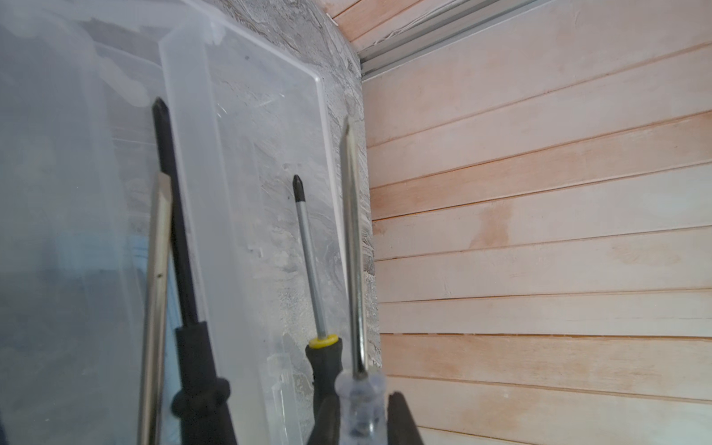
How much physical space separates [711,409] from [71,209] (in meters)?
0.611

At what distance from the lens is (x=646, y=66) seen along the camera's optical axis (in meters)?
0.379

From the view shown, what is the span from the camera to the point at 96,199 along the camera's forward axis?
0.562 ft

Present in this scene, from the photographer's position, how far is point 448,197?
48.4 cm

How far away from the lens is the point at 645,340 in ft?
1.162

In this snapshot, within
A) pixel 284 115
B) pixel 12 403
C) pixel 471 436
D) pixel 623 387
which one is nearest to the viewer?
pixel 12 403

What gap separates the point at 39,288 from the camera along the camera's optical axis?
0.146 m

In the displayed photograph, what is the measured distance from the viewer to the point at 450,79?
19.59 inches

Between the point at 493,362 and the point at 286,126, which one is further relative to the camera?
the point at 493,362

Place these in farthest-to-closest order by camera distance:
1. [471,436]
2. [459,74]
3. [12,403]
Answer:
1. [459,74]
2. [471,436]
3. [12,403]

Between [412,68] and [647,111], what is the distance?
1.082 feet

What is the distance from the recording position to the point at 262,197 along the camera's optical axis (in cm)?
27.8

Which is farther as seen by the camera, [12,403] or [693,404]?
[693,404]

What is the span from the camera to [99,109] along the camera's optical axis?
0.591 ft

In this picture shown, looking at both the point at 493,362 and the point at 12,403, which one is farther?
the point at 493,362

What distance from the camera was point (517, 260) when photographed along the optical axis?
429 mm

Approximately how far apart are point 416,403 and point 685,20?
0.595 m

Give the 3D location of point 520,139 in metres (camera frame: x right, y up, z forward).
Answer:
(0.241, 0.112, 0.442)

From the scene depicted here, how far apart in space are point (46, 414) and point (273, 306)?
14.9 centimetres

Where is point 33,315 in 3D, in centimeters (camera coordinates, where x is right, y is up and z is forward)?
(-15.2, -4.1, 14.2)

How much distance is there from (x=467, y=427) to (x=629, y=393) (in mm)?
212

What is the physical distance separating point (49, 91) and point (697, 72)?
1.975 ft

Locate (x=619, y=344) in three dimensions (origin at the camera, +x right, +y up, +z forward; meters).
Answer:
(0.335, -0.145, 0.365)
